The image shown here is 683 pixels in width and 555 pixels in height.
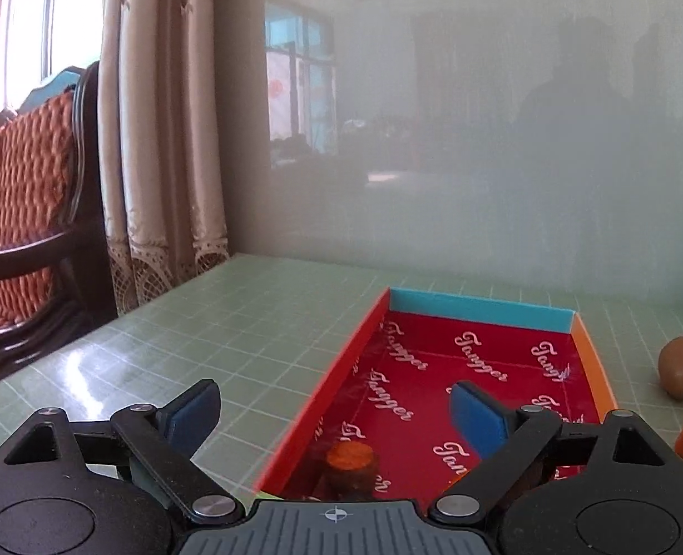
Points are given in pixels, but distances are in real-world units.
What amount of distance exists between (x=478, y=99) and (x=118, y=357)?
50.4cm

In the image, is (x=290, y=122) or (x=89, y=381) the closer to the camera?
(x=89, y=381)

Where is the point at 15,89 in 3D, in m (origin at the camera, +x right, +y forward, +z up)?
(-1.245, 1.106, 0.731)

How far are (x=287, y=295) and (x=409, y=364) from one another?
19.4 centimetres

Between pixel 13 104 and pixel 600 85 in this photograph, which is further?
pixel 13 104

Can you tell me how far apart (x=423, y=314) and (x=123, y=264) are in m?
0.490

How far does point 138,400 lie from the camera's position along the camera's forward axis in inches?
11.03

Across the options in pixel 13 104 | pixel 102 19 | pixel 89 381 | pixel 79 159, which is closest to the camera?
pixel 89 381

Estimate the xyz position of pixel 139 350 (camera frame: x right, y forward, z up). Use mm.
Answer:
(-187, 350, -67)

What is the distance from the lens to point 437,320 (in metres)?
0.338

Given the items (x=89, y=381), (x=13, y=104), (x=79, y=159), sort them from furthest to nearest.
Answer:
(x=13, y=104)
(x=79, y=159)
(x=89, y=381)

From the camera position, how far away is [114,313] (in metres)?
0.694

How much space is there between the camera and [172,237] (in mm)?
624

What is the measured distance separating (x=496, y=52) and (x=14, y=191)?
0.995 m

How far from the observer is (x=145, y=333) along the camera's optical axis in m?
0.379

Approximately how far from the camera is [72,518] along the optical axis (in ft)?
0.156

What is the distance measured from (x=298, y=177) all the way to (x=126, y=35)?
35.6 centimetres

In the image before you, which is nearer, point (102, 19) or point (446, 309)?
point (446, 309)

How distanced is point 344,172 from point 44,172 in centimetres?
59.9

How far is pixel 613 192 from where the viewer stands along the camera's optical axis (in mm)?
438

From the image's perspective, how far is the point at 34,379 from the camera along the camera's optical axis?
0.934 ft

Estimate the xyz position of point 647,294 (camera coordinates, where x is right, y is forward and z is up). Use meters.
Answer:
(0.411, 0.447, -0.020)

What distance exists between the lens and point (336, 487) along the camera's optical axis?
0.617 feet
